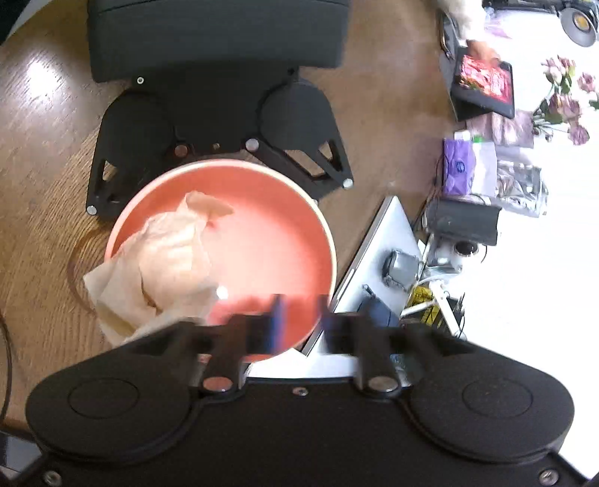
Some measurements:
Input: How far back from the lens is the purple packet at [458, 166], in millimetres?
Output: approx. 564mm
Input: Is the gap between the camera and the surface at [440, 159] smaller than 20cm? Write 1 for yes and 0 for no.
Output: 0
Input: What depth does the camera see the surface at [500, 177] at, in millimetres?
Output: approx. 625mm
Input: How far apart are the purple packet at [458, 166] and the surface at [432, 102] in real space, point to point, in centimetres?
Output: approx. 16.5cm
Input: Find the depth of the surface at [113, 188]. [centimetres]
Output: approx. 15.1cm
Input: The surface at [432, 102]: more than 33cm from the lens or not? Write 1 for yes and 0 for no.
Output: 1
